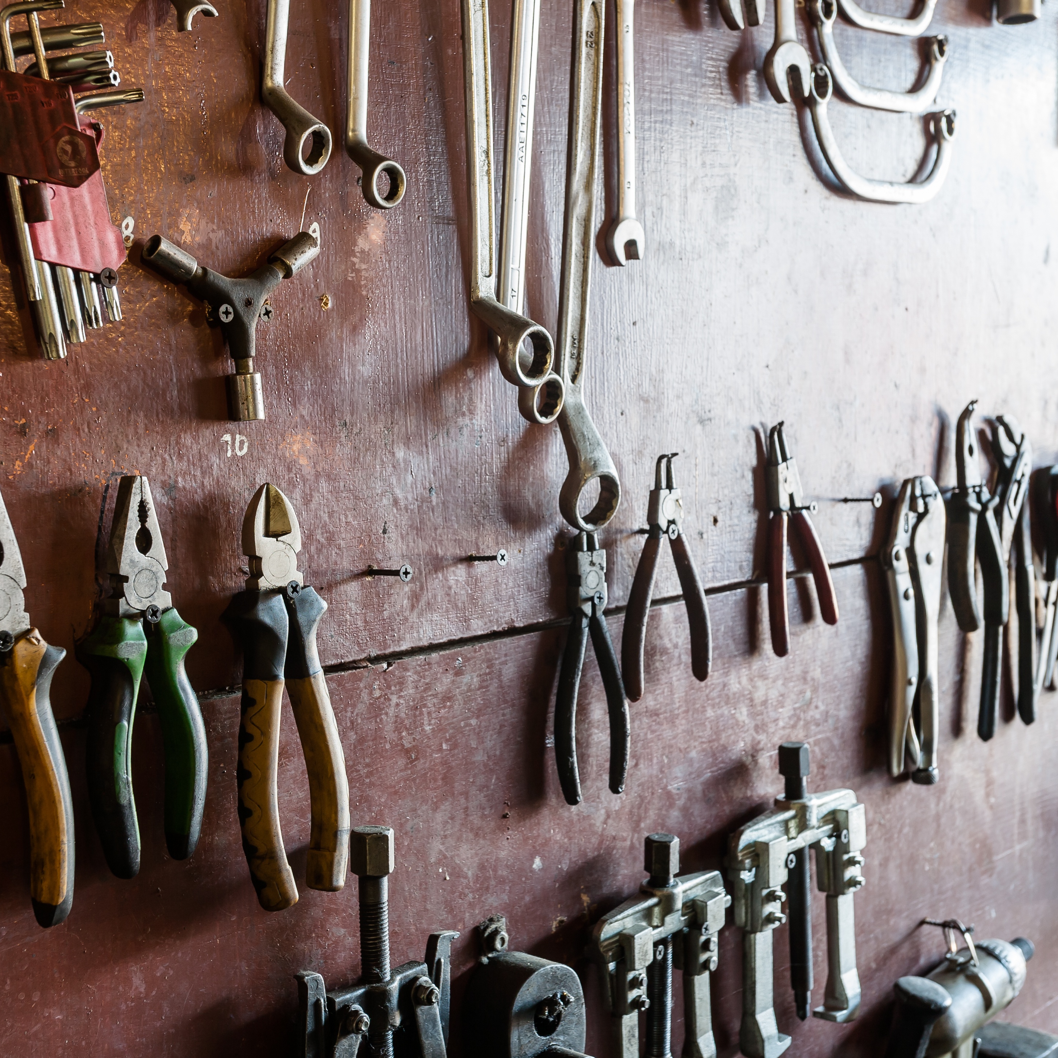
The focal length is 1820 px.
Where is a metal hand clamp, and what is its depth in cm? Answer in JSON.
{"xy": [914, 628], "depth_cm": 115.0}
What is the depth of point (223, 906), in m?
0.830
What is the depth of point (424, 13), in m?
0.889
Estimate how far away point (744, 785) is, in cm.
107.0
